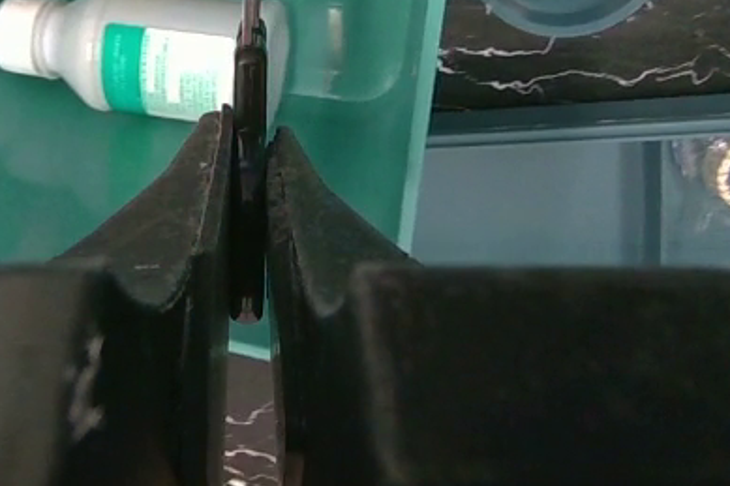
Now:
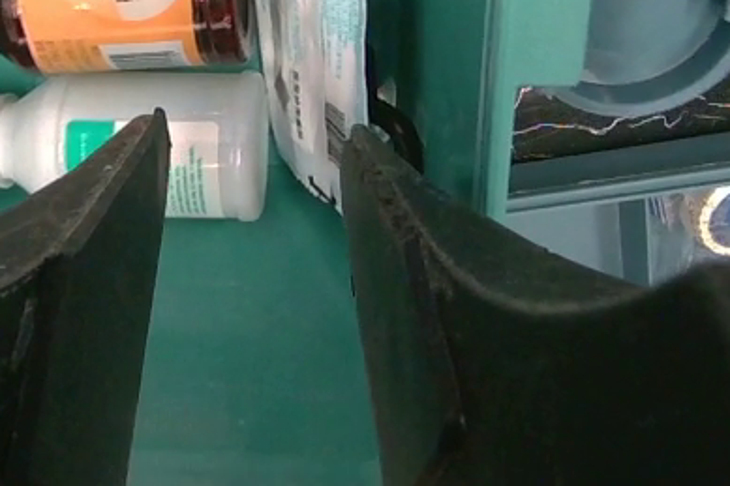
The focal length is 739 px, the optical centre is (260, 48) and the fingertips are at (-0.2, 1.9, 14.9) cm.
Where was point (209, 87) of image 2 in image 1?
[237, 6]
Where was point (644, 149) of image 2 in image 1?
[669, 100]
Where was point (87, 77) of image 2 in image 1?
out of view
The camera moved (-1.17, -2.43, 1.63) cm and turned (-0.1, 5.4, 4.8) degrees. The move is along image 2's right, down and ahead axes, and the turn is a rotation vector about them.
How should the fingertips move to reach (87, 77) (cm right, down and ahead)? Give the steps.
Match in image 1: out of view, so can't triangulate
Depth by eye ≈ 21.6 cm
Right of the camera = (x - centre x) * depth / focal length = (87 - 260) * 21.6 / 739 = -5.1 cm
Down from the camera = (y - centre y) * depth / focal length = (77 - 48) * 21.6 / 739 = 0.8 cm
Offset = (right, down, depth) - fingertips = (-5.1, 0.8, 21.6) - (-0.2, 1.9, 14.9) = (-4.9, -1.1, 6.7) cm
Between the fingers? no
